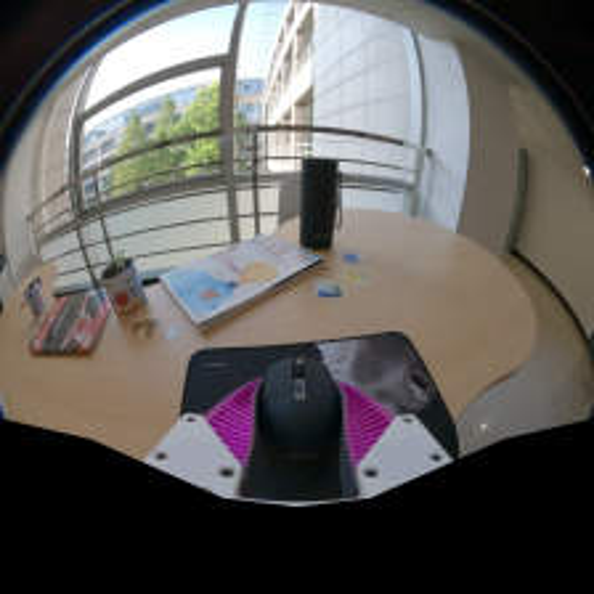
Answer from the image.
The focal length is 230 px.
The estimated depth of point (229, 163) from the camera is 1.350 m.
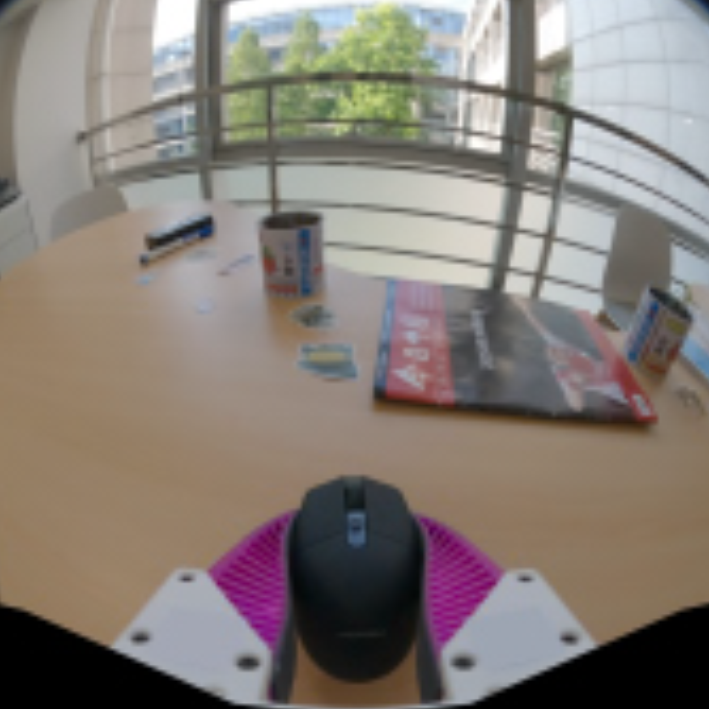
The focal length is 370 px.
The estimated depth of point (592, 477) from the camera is 0.228 m.
